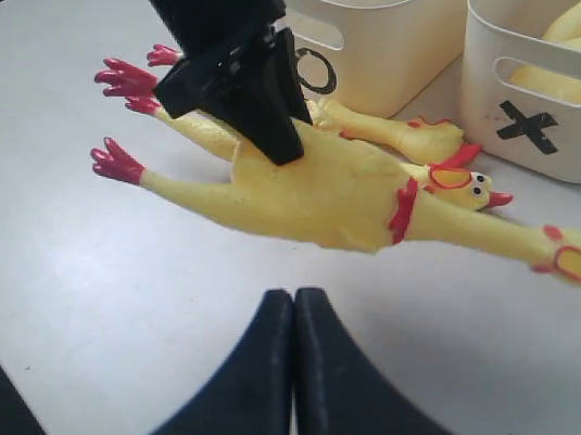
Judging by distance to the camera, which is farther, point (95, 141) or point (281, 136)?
point (95, 141)

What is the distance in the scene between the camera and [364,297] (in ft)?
1.453

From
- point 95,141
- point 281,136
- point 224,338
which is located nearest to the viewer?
point 281,136

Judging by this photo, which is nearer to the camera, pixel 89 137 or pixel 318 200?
pixel 318 200

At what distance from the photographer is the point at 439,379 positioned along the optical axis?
39.5 centimetres

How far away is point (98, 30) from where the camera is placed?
30.32 inches

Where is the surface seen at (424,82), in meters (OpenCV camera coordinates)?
(0.149, -0.150, 0.588)

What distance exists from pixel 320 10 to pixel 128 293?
309 millimetres

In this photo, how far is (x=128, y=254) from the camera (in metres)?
0.498

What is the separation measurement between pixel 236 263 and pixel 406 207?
0.231 metres

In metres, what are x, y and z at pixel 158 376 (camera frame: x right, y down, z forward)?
(-0.101, 0.121, 0.419)

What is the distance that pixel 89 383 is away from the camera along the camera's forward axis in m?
0.422

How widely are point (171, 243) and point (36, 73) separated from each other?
381mm

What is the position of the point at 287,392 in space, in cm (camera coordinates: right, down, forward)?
(0.0, 2.7, 8.6)

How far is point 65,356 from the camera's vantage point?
17.27 inches

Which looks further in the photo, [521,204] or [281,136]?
[521,204]

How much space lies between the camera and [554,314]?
1.370 feet

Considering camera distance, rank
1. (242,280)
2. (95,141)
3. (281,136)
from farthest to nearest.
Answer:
1. (95,141)
2. (242,280)
3. (281,136)

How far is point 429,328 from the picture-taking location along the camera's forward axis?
16.56 inches

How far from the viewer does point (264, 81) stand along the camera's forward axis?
0.846 feet

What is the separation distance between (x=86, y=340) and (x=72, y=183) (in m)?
0.192

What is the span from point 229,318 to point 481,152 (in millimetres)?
297

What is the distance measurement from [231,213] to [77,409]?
226 mm
